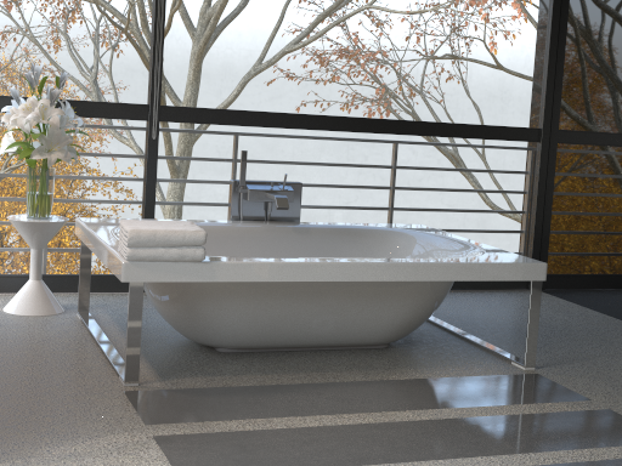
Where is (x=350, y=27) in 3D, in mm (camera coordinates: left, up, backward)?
(-303, 1579, -8196)

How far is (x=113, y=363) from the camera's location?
4.62m

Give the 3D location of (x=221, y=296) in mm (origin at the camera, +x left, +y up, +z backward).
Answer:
(385, -275, -4710)

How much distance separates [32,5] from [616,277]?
4.32 meters

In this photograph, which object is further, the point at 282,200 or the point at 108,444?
the point at 282,200

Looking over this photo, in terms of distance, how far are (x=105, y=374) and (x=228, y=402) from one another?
2.01ft

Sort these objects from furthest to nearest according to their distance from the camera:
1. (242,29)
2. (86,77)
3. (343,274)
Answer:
(86,77) > (242,29) > (343,274)

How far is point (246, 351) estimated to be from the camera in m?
5.01

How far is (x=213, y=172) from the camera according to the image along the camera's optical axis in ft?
25.5

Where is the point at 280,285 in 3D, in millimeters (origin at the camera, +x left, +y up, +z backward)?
(134, -230, -4751)

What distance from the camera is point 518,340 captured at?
561cm

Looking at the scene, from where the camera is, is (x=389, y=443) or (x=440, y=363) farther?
(x=440, y=363)

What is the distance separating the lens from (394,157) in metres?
10.2

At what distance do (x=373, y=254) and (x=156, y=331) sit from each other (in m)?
1.25

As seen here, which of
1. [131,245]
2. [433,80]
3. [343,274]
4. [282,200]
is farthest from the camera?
[433,80]

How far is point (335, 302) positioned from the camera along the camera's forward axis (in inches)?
193

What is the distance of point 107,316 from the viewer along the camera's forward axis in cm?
561

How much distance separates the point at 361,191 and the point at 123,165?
1.84 metres

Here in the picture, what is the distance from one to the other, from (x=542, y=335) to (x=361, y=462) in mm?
2414

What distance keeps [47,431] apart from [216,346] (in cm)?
129

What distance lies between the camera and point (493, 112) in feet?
29.1

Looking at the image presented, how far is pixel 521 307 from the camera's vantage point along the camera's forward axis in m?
6.53

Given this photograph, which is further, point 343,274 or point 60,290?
point 60,290
